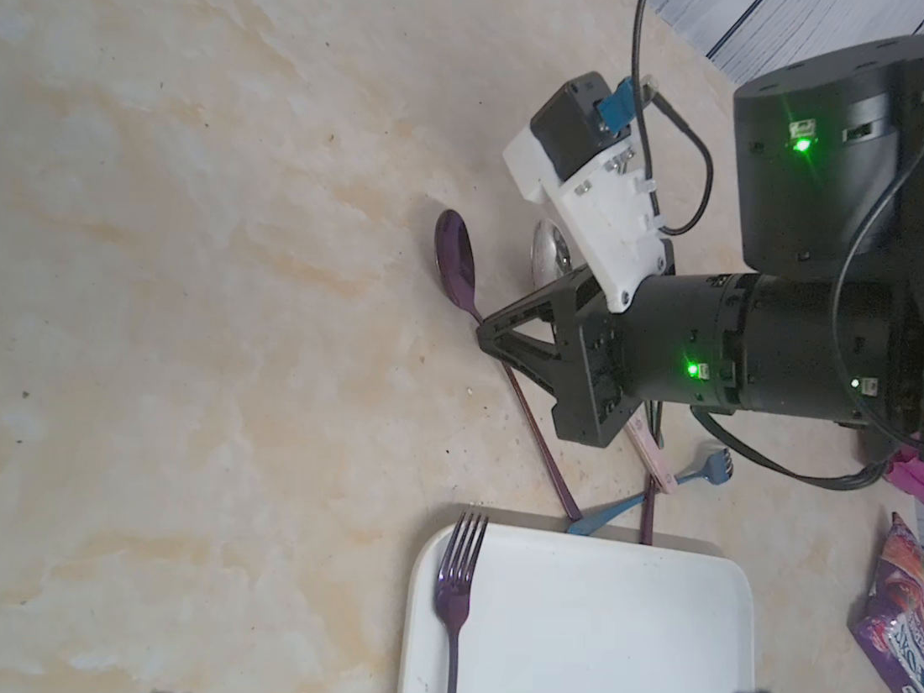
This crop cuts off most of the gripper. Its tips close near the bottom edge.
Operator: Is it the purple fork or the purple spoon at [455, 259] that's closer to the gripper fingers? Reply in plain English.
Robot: Should be the purple fork.
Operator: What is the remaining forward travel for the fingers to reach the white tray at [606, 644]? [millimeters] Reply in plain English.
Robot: Looks like 185 mm.
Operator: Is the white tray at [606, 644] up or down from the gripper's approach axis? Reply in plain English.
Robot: The gripper should go down.
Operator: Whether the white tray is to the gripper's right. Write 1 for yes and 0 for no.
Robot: 1
